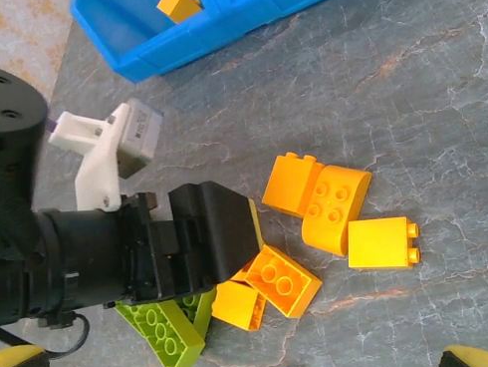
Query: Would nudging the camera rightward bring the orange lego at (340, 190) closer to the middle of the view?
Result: Yes.
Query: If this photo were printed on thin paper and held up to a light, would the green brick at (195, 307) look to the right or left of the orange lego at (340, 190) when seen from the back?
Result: Right.
